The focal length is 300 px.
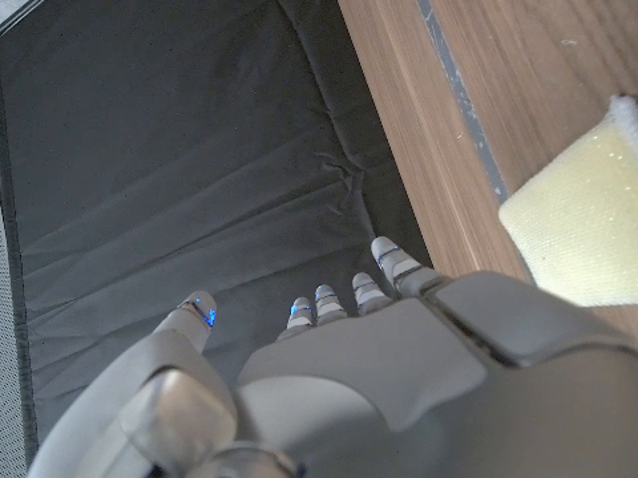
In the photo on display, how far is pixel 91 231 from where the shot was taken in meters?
0.593

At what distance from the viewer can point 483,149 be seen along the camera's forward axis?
0.266 m

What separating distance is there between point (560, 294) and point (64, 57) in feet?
3.274

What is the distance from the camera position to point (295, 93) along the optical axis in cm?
56.2

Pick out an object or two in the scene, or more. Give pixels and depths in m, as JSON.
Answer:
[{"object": "sponge", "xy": [612, 218], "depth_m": 0.151}]

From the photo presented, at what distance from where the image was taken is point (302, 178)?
1.777ft

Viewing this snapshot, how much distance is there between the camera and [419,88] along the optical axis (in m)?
0.352

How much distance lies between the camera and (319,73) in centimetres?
56.2

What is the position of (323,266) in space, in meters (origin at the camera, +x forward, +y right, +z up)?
(0.522, 0.005, -0.045)

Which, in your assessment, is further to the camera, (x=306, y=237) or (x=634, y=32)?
(x=306, y=237)

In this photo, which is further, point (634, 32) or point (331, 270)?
point (331, 270)

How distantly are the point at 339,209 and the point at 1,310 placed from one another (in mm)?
1480

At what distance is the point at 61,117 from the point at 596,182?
36.24 inches

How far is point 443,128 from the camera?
326mm

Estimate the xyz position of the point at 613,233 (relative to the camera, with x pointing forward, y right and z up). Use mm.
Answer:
(153, 134, 2)

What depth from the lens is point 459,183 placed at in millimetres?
332

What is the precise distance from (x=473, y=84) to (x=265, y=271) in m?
0.395

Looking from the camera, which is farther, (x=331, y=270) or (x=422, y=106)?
(x=331, y=270)
